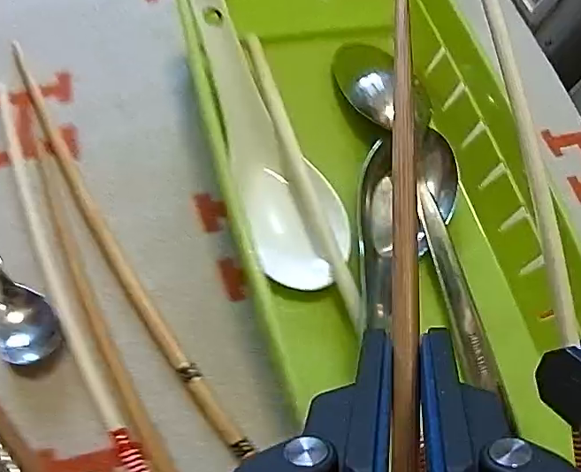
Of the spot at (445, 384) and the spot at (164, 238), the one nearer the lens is the spot at (445, 384).
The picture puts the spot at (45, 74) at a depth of 21.7cm.
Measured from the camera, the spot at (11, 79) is 21.3cm away.
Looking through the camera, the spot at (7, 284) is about 18.0cm away.
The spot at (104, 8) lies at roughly 23.5cm from the camera.
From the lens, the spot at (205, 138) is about 21.9cm away.
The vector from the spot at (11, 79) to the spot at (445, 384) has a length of 21.6cm.
